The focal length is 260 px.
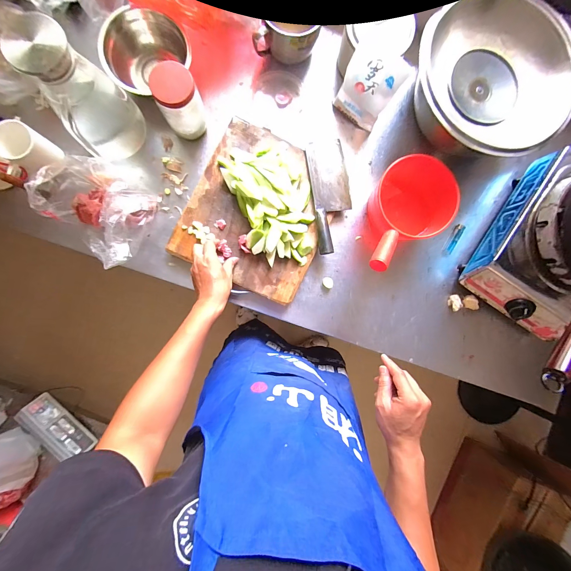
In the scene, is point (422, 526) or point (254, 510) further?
point (422, 526)

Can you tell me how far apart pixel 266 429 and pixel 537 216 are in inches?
27.03

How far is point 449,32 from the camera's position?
52.0 centimetres

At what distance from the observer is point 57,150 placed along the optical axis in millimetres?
572

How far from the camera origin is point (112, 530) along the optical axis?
0.197 metres

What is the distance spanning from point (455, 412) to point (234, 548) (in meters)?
1.727

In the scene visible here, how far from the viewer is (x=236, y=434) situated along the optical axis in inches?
12.08

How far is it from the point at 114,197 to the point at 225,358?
1.388 feet

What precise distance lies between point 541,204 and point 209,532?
0.790 m

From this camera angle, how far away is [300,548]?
7.66 inches

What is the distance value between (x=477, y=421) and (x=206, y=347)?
1486 mm

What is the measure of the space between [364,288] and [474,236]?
0.318 m

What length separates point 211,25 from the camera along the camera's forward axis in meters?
0.535

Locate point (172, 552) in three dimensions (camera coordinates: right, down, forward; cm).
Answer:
(-7.9, 18.7, 18.4)

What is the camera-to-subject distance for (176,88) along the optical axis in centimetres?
50.2

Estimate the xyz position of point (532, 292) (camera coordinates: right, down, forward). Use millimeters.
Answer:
(550, 15, 586)

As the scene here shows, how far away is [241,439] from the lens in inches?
11.78

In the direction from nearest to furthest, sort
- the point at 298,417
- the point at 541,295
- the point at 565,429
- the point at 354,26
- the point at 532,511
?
the point at 298,417
the point at 354,26
the point at 541,295
the point at 532,511
the point at 565,429

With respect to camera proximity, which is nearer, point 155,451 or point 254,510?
point 254,510

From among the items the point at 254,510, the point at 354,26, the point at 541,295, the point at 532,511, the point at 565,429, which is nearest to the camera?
the point at 254,510

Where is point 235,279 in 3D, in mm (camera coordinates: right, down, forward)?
(-115, -14, 604)

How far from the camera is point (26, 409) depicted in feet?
3.572

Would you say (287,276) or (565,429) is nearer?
(287,276)
